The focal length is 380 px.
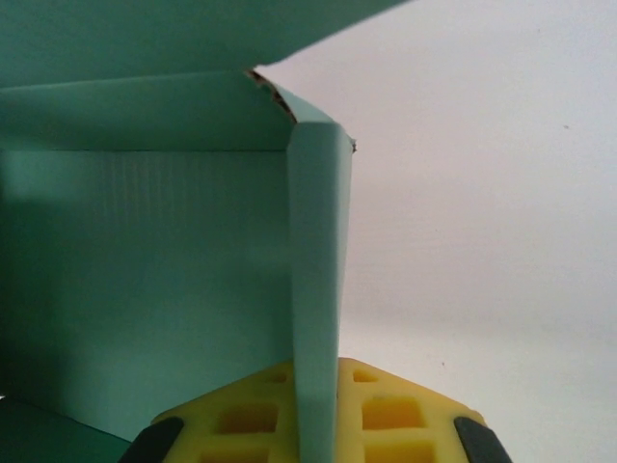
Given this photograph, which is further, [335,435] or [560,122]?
[560,122]

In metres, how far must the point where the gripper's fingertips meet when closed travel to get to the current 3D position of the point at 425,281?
0.131

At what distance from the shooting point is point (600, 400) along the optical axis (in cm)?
16.6

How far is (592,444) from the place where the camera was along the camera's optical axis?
0.162m

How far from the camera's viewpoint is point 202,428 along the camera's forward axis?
6.1cm

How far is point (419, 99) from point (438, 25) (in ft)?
0.226

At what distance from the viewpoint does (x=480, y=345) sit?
18.8cm

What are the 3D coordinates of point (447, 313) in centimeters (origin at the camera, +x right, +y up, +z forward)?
(7.3, -4.4, 19.9)

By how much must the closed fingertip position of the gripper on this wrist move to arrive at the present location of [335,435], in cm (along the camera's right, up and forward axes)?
(0.3, 0.4, -3.5)

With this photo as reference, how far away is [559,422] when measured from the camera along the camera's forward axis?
167 millimetres

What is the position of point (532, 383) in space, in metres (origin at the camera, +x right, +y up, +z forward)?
(0.105, -0.072, 0.176)

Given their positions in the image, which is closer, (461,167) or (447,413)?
(447,413)

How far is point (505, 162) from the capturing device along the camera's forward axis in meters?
0.221

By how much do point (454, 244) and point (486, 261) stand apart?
0.019m

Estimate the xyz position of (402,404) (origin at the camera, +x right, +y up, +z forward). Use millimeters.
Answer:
(17, -32, 70)

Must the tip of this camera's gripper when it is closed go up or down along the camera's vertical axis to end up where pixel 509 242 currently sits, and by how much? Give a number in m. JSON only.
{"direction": "up", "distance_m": 0.029}

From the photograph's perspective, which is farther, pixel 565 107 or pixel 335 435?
pixel 565 107

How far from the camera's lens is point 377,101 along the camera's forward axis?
0.265 m

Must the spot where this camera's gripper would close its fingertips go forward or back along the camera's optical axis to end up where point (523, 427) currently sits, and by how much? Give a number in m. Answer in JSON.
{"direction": "forward", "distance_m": 0.077}

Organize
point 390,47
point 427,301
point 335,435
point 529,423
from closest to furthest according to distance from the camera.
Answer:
1. point 335,435
2. point 529,423
3. point 427,301
4. point 390,47

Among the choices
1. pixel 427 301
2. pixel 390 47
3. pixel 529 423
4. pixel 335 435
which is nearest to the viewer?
pixel 335 435

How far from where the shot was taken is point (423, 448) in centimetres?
5.8

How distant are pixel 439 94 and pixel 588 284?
14.6 centimetres

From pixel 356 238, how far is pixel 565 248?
111 millimetres

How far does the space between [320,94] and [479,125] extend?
11.6cm

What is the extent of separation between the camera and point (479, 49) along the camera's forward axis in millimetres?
257

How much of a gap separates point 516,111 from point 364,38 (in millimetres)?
129
